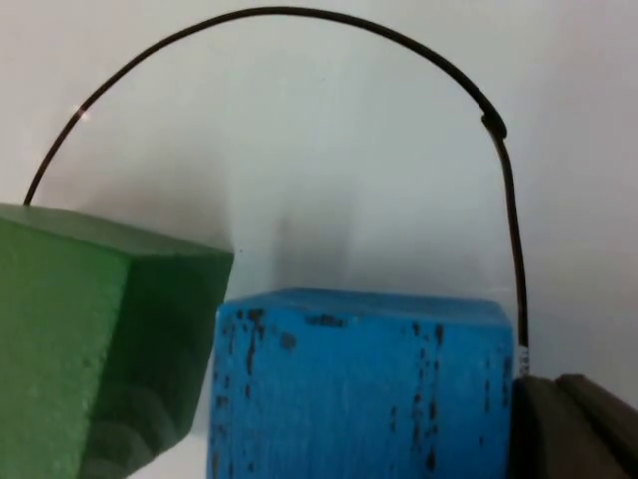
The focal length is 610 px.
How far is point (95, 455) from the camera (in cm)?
11.5
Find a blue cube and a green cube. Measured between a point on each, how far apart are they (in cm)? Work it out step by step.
Blue cube: pixel (364, 383), depth ≈ 9.8 cm
Green cube: pixel (95, 340), depth ≈ 11.1 cm
Gap in the image plane ≈ 4.8 cm
Depth gap = 11.1 - 9.8 = 1.3 cm
Distance = √(gap in the image plane² + depth gap²) = √(4.8² + 1.3²) = 5.0 cm
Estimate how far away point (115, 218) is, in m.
0.166
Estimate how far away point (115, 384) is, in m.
0.115
